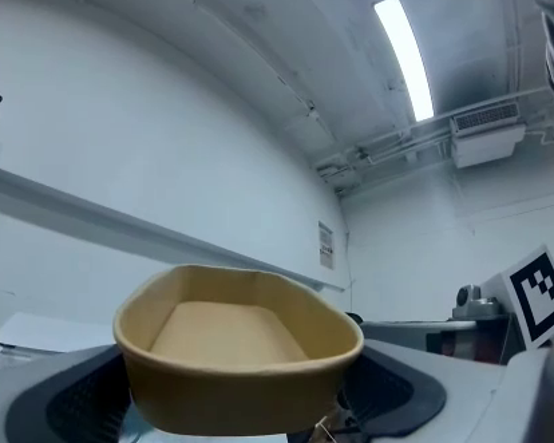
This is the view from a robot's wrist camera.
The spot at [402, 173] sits 2.96 m from the camera.
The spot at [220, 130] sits 1.55 m from the camera.
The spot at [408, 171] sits 2.91 m from the camera.
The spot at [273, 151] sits 2.14 m from the camera.
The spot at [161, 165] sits 1.06 m from the camera.
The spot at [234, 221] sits 1.43 m from the camera.
